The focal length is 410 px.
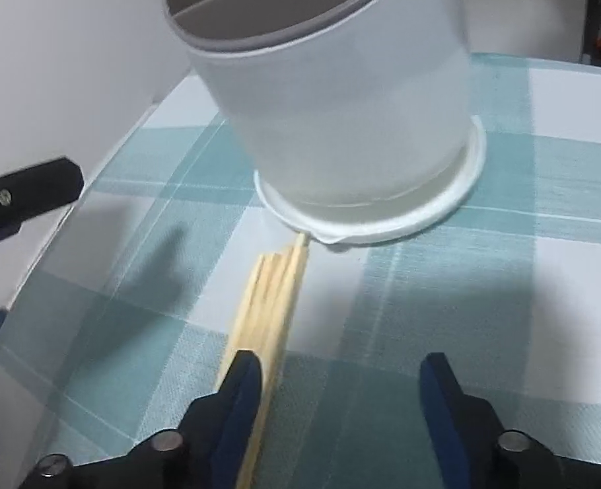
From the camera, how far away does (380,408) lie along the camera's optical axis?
135mm

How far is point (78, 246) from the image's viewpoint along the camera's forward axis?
0.250 meters

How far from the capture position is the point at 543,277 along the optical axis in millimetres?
142

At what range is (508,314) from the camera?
139mm

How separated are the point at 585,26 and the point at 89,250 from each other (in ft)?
3.431

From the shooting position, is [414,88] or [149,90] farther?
[149,90]

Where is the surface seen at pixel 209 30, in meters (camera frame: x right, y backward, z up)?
(-0.032, -0.122, 0.072)

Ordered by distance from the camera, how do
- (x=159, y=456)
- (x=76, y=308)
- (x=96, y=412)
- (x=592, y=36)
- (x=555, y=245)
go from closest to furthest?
(x=159, y=456), (x=555, y=245), (x=96, y=412), (x=76, y=308), (x=592, y=36)

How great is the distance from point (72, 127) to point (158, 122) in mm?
801

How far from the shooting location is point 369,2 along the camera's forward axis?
9.3 centimetres

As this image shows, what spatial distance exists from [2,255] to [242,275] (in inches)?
36.87

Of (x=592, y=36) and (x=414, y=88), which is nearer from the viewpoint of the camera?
(x=414, y=88)

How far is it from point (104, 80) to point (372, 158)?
1078 millimetres

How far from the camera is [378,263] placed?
172 millimetres

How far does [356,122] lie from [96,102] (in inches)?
42.07

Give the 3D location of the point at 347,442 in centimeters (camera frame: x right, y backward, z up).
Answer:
(1.5, -13.1, -6.9)

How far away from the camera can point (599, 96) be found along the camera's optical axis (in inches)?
7.49

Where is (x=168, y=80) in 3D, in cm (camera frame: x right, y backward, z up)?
(-41.8, -114.5, 50.2)

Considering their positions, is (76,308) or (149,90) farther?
(149,90)

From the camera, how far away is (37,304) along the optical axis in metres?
0.230

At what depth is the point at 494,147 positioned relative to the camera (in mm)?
192

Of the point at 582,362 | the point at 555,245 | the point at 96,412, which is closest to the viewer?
the point at 582,362

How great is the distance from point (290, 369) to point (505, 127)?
169 mm
